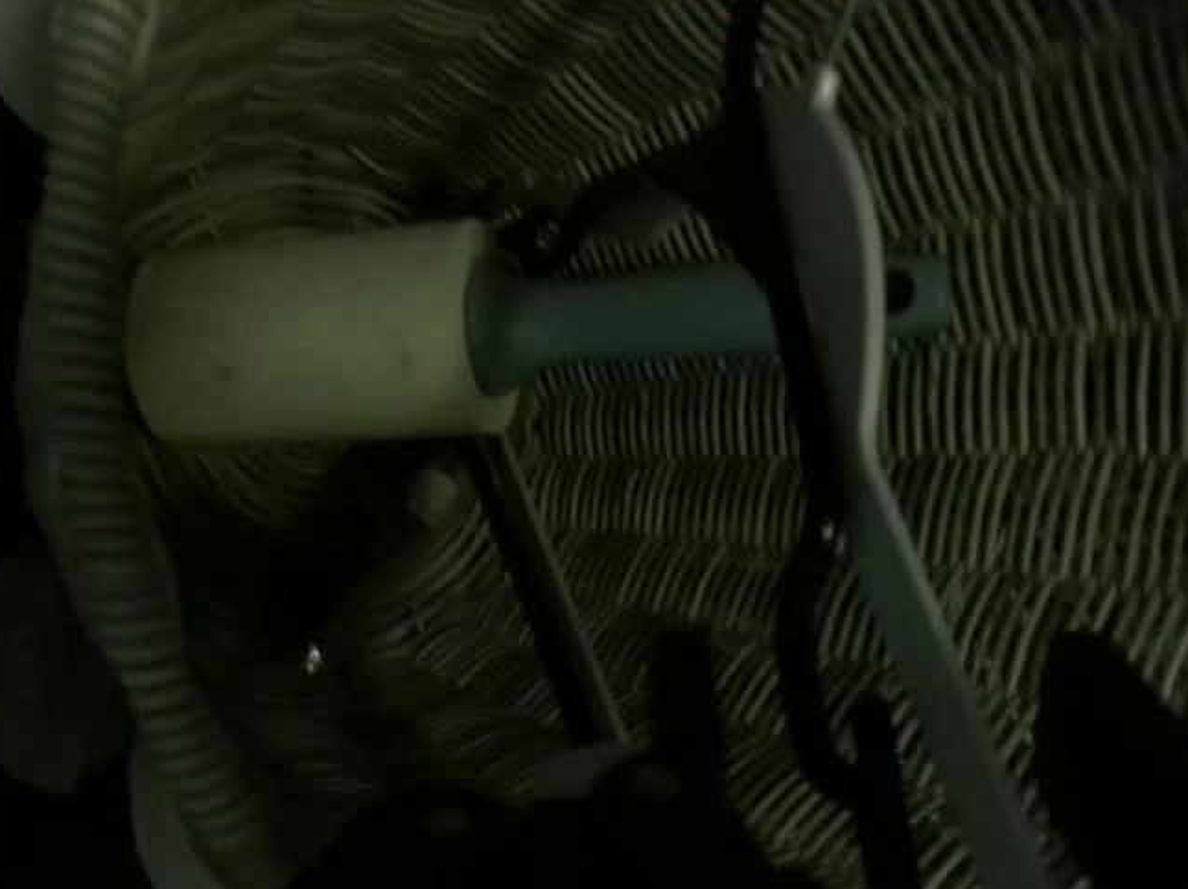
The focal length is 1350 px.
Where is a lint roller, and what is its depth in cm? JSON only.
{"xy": [365, 334], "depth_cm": 37.8}
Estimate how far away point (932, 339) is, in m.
0.383
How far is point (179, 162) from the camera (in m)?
0.420
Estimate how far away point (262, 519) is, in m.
0.450
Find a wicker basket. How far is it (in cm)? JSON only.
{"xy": [356, 57], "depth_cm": 39.3}
